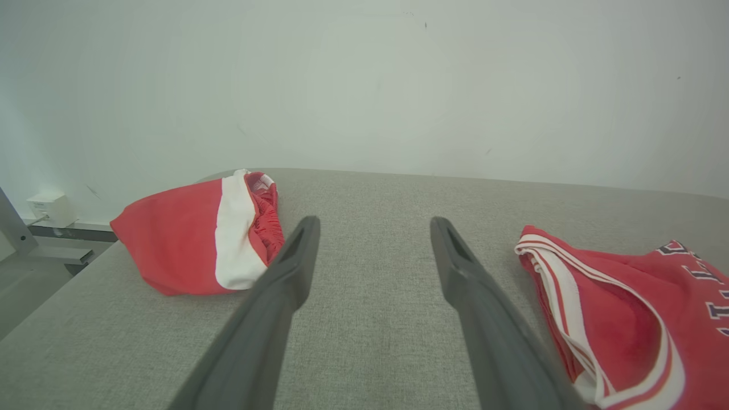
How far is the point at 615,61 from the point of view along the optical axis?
0.54m

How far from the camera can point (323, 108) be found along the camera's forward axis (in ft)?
1.99

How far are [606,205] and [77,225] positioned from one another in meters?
1.27

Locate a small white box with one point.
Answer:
[51, 208]

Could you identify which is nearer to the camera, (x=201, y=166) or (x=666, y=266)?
(x=666, y=266)

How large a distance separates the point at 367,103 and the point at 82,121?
2.315ft

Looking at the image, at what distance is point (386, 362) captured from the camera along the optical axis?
19.7 centimetres

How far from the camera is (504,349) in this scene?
0.06 meters

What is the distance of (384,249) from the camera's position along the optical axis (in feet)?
0.95

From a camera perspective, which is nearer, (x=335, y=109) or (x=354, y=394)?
(x=354, y=394)

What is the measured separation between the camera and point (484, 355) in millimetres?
64

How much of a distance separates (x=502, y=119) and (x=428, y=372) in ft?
1.92

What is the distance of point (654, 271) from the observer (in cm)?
22.7

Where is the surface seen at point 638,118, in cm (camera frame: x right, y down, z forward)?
(61.4, -22.2, 58.5)

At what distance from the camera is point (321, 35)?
54.1cm

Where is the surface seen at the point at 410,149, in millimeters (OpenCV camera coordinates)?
(108, -159, 643)

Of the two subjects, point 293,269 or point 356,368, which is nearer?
point 293,269

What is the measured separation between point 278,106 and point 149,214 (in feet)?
1.34
